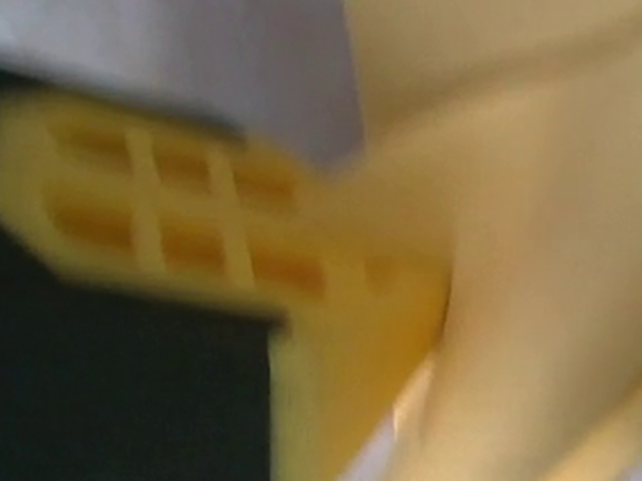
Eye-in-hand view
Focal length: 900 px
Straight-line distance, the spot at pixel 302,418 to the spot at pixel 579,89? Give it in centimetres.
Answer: Approximately 5.3 centimetres.
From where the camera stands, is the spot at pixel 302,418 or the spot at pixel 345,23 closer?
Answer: The spot at pixel 302,418.
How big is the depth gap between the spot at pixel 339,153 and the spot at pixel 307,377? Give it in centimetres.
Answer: Approximately 4.4 centimetres.
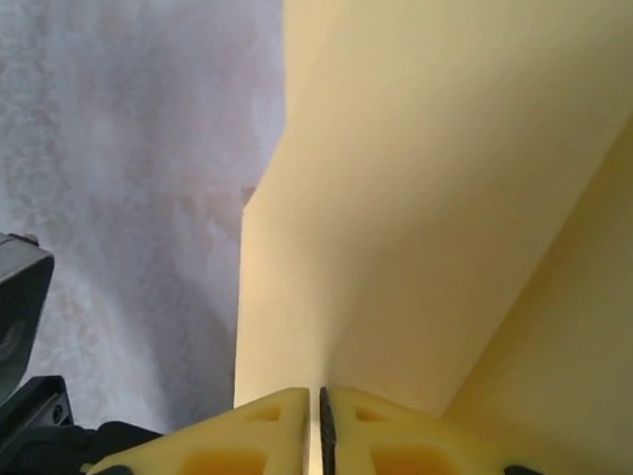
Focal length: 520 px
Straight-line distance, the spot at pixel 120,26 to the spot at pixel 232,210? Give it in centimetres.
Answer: Approximately 8.3 centimetres.
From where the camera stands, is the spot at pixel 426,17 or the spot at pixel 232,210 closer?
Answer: The spot at pixel 426,17.
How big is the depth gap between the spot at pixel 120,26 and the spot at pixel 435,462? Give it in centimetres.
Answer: Approximately 9.7 centimetres.
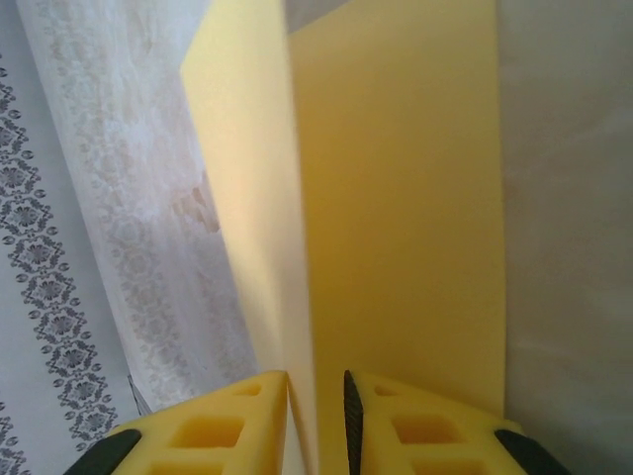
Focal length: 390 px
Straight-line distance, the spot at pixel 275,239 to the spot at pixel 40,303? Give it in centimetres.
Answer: Approximately 63.7 centimetres.
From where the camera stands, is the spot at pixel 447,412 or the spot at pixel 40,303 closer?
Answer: The spot at pixel 447,412.
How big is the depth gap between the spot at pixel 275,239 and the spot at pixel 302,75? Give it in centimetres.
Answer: Approximately 3.1 centimetres.
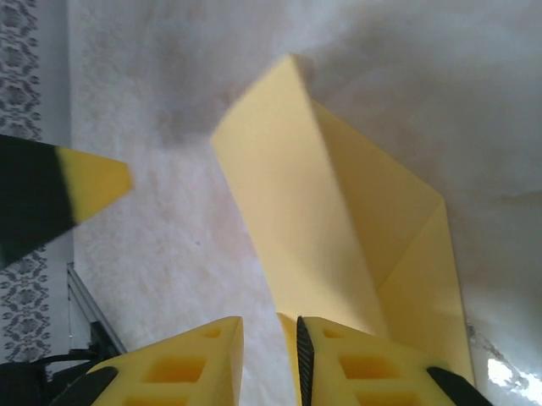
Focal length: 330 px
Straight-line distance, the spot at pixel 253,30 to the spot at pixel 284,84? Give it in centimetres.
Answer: Approximately 4.4 centimetres.
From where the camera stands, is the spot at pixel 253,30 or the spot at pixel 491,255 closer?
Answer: The spot at pixel 491,255.
